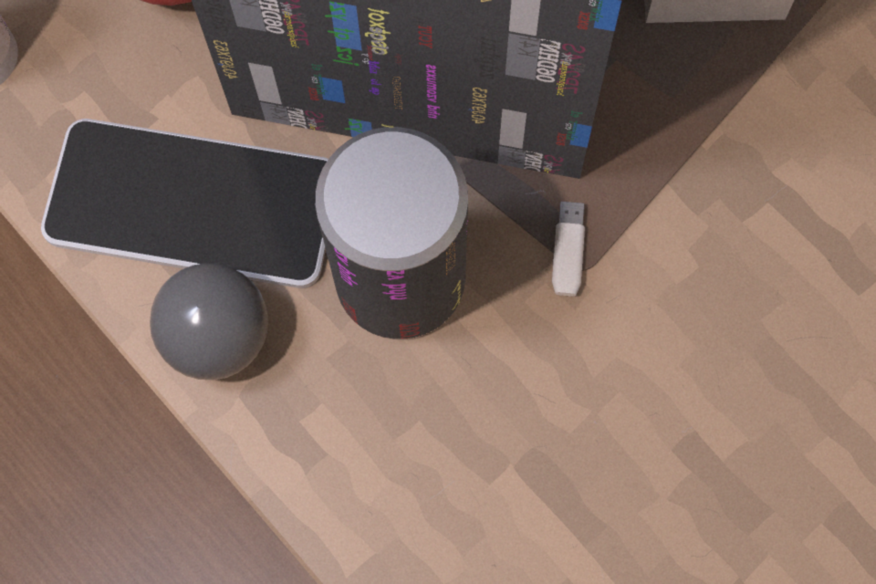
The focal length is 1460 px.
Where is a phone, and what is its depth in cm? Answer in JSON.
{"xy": [186, 202], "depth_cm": 74.9}
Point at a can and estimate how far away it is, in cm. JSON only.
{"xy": [395, 230], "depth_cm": 62.3}
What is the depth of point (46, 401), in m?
1.651
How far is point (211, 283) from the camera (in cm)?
68.8
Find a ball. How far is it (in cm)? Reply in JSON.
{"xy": [208, 321], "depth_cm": 68.1}
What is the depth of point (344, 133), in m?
0.761
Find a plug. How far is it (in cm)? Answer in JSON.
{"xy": [568, 249], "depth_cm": 73.8}
